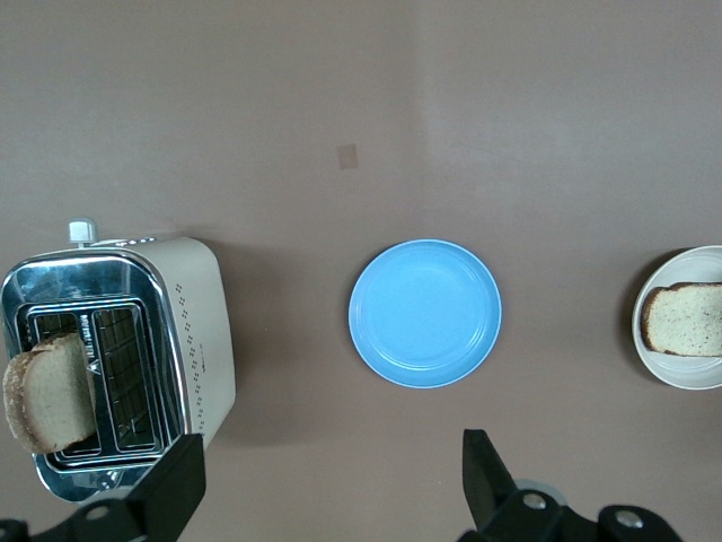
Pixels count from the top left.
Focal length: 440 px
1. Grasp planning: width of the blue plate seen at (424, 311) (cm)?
19.9 centimetres
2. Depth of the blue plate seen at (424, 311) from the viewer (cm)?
58.0 centimetres
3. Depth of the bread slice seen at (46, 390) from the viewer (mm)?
380 millimetres
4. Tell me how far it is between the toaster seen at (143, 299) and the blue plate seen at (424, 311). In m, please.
0.337 metres
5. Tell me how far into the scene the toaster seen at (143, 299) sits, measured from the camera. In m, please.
0.393 metres
